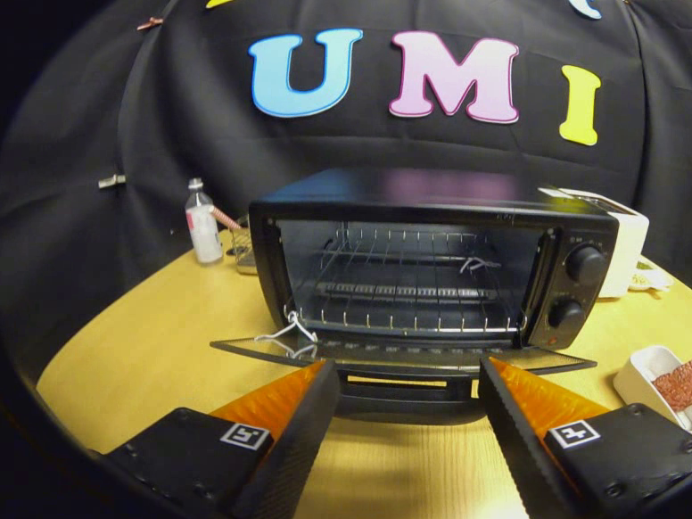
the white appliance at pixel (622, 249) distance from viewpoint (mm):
284
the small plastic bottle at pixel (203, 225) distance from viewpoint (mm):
545
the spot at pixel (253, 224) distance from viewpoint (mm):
261
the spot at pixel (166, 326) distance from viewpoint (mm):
382
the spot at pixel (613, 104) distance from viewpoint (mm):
506
